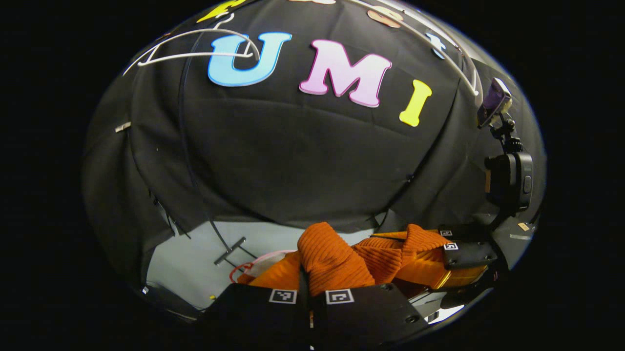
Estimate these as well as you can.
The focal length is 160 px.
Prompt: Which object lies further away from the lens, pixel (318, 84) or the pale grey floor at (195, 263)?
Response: The pale grey floor at (195, 263).

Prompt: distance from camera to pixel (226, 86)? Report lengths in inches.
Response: Pixel (226, 86) sits about 16.5 inches away.

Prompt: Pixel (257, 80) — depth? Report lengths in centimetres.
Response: The camera is 42.5 centimetres from pixel (257, 80).

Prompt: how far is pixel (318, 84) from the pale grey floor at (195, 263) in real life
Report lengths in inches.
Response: I'd say 49.0 inches.

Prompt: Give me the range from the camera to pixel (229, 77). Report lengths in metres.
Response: Its depth is about 0.398 metres.

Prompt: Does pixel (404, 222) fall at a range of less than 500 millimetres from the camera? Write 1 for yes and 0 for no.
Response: 0

